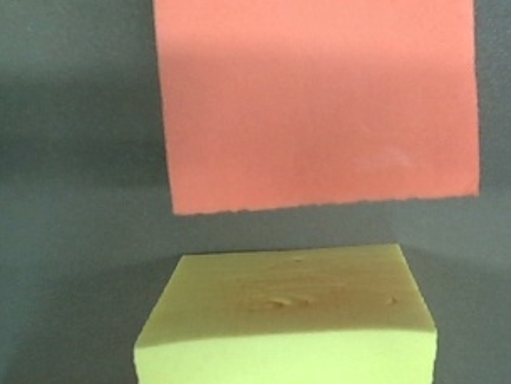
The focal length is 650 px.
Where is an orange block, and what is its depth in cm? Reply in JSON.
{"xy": [312, 36], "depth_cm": 11.8}
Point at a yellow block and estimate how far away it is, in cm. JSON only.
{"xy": [283, 356], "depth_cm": 12.8}
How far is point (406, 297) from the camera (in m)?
0.145
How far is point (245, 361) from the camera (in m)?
0.128
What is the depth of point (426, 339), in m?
0.130
